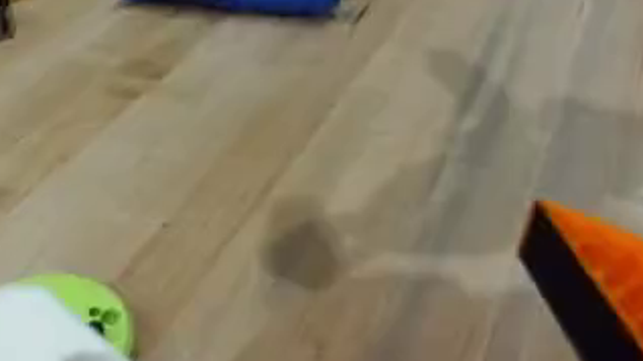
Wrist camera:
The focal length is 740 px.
[INFO] point column 82, row 252 or point column 366, row 132 farther away: point column 366, row 132
[INFO] distance from point column 319, row 262 to point column 366, row 132: 13.7 cm
[INFO] closer one (point column 319, row 262, point column 92, row 15): point column 319, row 262
